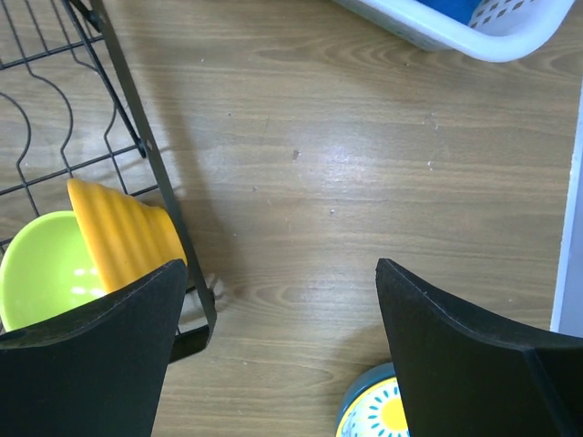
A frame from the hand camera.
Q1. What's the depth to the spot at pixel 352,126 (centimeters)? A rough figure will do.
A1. About 31cm

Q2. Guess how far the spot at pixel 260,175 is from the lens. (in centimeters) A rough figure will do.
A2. About 31cm

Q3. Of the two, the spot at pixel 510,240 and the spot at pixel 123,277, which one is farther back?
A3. The spot at pixel 510,240

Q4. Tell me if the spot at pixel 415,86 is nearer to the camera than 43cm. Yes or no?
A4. Yes

